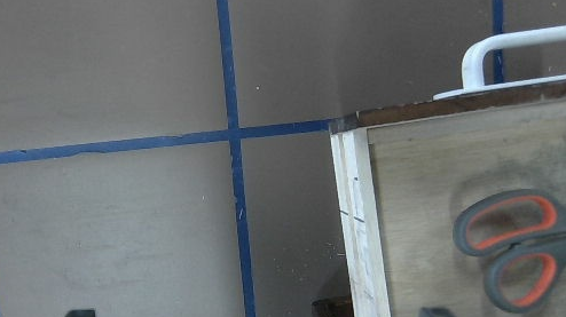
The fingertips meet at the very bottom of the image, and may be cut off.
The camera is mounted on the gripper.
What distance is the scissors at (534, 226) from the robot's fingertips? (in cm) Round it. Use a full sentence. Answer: Measured at the fingertips, my distance to the scissors at (534, 226) is 30 centimeters.
